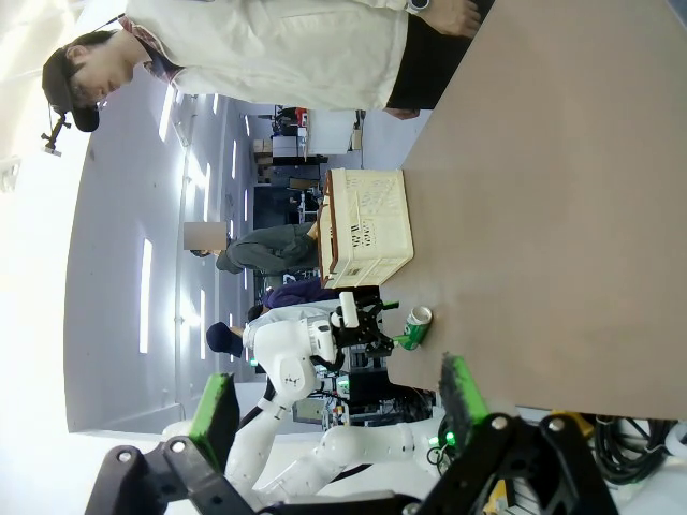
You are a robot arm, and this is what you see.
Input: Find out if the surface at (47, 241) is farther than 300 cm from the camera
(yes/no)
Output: no
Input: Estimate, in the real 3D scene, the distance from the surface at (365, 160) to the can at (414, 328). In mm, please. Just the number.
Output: 4388
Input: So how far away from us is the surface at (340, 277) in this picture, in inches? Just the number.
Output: 43
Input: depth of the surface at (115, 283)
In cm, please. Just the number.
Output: 270
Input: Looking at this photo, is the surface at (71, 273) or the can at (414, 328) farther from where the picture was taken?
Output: surface at (71, 273)
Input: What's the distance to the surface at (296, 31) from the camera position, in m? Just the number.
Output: 0.68
